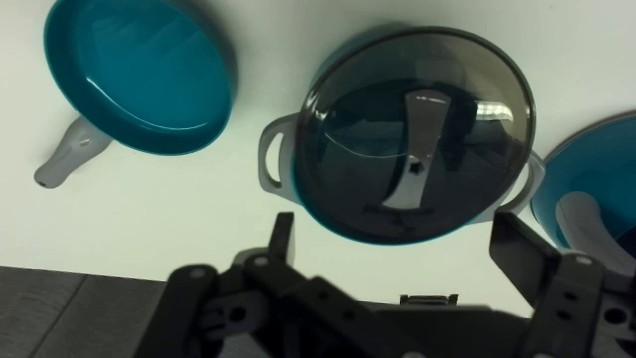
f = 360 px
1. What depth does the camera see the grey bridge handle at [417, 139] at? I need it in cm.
It's roughly 17.4 centimetres from the lens.
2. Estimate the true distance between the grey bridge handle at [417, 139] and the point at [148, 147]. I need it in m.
Looks like 0.199 metres.
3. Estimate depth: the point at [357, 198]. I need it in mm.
Depth: 190 millimetres.
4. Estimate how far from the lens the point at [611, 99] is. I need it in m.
Looks like 0.244 metres.
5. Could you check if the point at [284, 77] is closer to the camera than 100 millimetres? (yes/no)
No.
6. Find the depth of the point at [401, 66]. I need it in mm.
About 159 millimetres.
